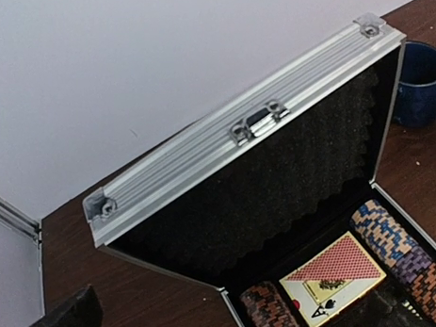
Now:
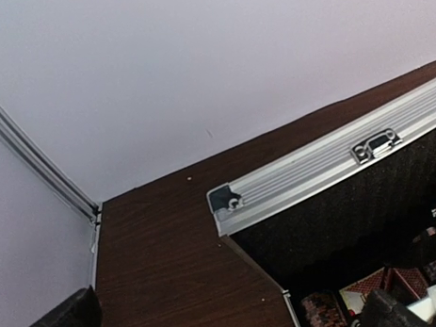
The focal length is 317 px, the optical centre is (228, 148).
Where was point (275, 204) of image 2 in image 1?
[148, 205]
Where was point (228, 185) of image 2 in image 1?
[102, 189]
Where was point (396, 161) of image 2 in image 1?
[303, 135]
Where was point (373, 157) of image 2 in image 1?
[254, 137]
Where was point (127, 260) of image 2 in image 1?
[70, 275]
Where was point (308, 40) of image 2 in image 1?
[221, 22]
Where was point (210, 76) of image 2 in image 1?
[123, 74]
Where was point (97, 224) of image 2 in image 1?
[39, 242]
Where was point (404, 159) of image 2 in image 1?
[314, 132]
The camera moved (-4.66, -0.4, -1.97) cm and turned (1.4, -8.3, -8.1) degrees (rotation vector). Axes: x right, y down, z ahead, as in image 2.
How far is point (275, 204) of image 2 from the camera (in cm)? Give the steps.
Match in image 1: (148, 205)
Lens distortion: small
With the camera's turn undone = (148, 205) rotated by (-1.4, 8.3, 8.1) degrees = (188, 203)
Disparity in x = 188 - 275 = -87 px
Pixels from centre = 188 - 228 = -40 px
Depth = (focal length × move right - pixels from centre × move ahead) / disparity = (317 × (-4.66) - (-40) × (-1.97)) / (-87) = (-1477.22 - 78.8) / (-87) = -1556.02 / (-87) = 17.9 cm
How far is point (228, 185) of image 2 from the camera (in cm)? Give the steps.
Match in image 1: (102, 189)
Lens distortion: too large to triangulate
Depth ≈ 18.9 cm
